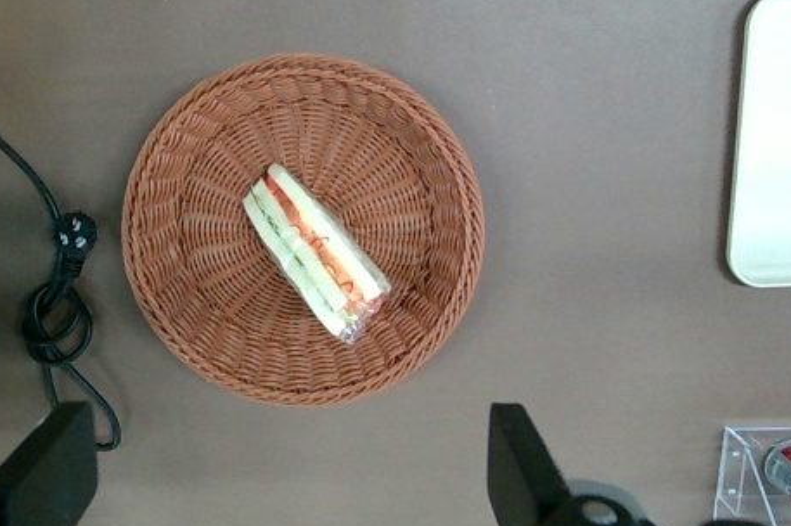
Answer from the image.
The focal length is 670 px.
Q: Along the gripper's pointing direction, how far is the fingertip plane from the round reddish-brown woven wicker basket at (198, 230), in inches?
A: 16.4in
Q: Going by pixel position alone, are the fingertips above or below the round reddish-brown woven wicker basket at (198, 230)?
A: below
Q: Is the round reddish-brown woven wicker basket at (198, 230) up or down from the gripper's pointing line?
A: down
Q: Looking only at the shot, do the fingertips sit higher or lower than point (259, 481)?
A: higher
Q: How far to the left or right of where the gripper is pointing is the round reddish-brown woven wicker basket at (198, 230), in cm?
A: left 11.5cm
